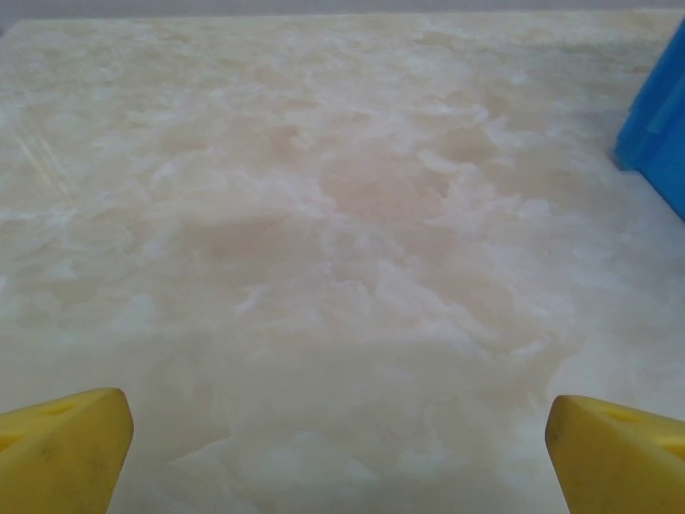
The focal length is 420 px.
<question>From this vantage point, how far off is the spot at pixel column 455, row 29 (millimeters)? Roughly is fine. Return JSON.</question>
<answer>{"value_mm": 360}</answer>
<question>Judge whether the spot at pixel column 500, row 185 lies more than 500mm away from the camera. Return JSON.</question>
<answer>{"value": false}</answer>
<question>Has the spot at pixel column 196, row 258 got more than 400mm of space between it and the camera? Return JSON.</question>
<answer>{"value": false}</answer>
